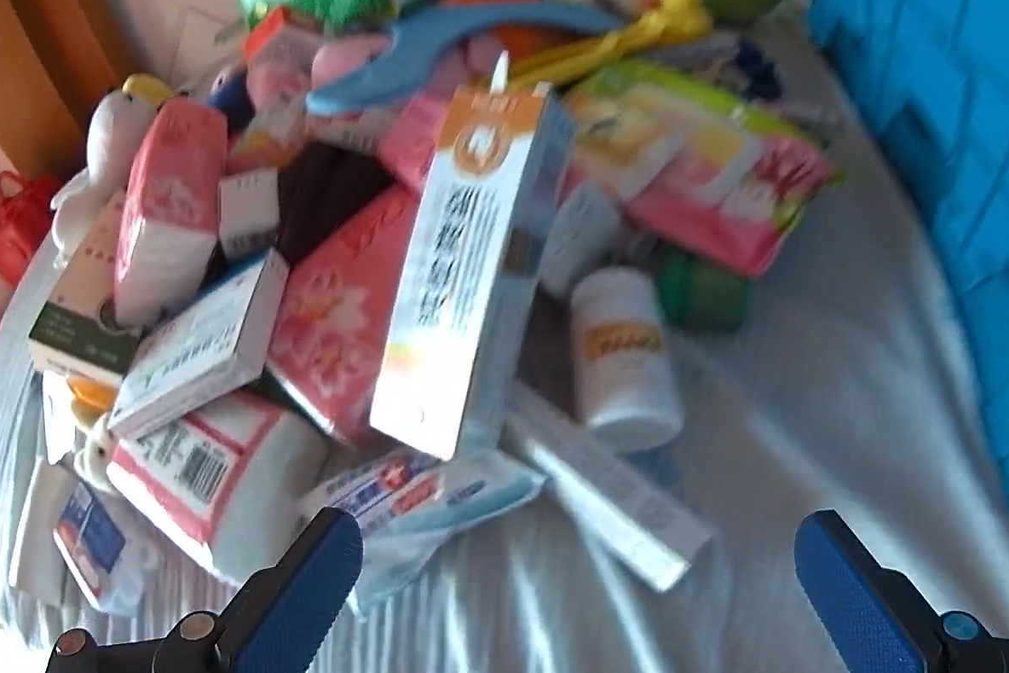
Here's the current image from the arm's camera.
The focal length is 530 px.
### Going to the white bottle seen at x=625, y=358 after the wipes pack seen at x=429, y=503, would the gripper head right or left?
right

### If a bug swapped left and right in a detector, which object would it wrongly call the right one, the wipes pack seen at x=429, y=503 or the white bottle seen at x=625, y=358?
the wipes pack

